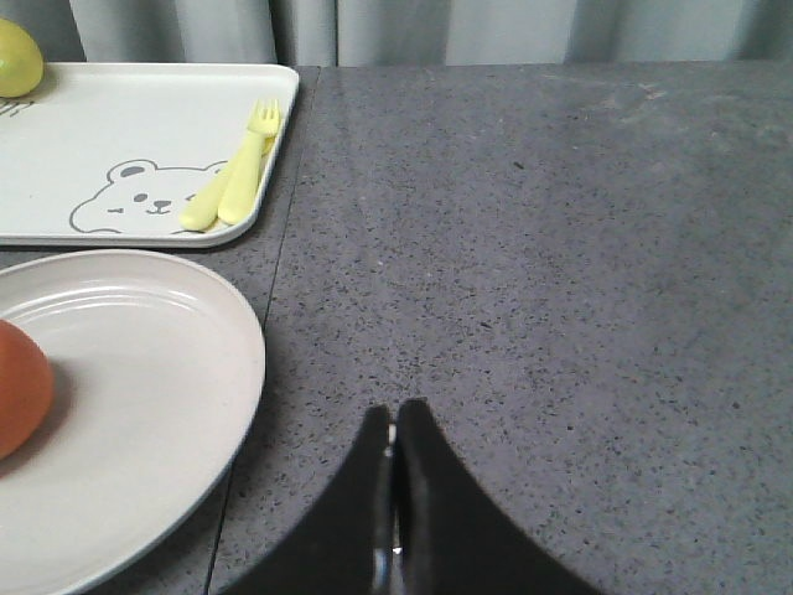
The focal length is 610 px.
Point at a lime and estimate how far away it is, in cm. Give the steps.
Location: (20, 55)
Edge pixels: (21, 27), (21, 94)
Size in the image = 94 - 27 = 67 px
Real size ≈ 5.6 cm
Depth = focal length · real size / size in the image = 610 · 5.6 / 67 = 51.0 cm
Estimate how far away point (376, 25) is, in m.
0.589
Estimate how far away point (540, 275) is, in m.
0.372
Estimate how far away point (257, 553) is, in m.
0.247
